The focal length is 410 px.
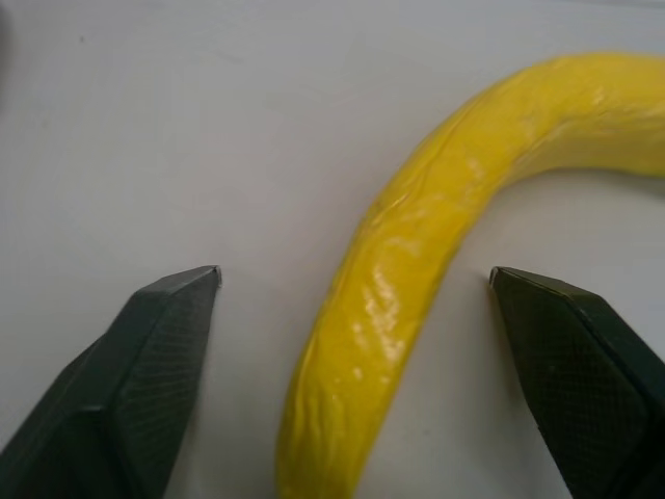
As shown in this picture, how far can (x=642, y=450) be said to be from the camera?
0.056 m

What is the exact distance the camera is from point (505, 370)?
0.091 m

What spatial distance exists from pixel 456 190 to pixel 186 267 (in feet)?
0.217

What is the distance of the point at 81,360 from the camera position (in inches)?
2.36

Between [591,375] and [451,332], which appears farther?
[451,332]

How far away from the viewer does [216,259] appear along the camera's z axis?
102 mm

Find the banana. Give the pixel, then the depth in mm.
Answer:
[417, 269], 72 mm

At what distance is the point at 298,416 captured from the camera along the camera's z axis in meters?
0.067

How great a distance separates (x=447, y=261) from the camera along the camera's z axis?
0.251ft

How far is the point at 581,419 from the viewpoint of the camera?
66 mm

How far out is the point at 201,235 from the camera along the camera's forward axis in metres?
0.105

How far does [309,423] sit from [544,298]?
0.162ft

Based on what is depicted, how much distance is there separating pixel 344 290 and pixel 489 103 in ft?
0.157

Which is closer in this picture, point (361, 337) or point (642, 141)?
point (361, 337)

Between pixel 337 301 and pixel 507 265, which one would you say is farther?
pixel 507 265

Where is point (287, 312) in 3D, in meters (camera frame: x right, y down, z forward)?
(-0.009, 0.015, 0.096)

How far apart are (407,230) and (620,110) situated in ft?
0.185

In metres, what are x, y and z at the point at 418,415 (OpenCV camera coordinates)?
(0.019, 0.035, 0.086)
